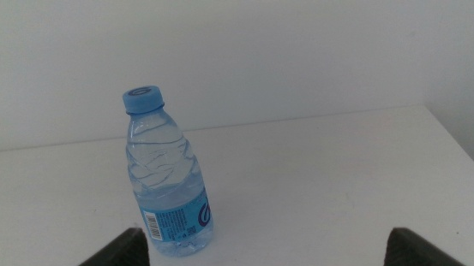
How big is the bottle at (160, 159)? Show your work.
True span ≈ 16.7 cm
Opposite edges: (140, 87), (188, 255)
Span in the image = √((188 − 140)² + (255 − 87)²) = 175 px
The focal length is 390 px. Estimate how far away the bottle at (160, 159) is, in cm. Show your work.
Distance = focal length × true span ÷ span in the image = 390 × 16.7 ÷ 175 = 37.2 cm
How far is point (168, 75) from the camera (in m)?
0.618
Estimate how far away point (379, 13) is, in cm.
55.1
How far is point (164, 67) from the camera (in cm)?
61.2
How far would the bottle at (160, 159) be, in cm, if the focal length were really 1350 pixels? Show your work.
Distance = focal length × true span ÷ span in the image = 1350 × 16.7 ÷ 175 = 128.8 cm
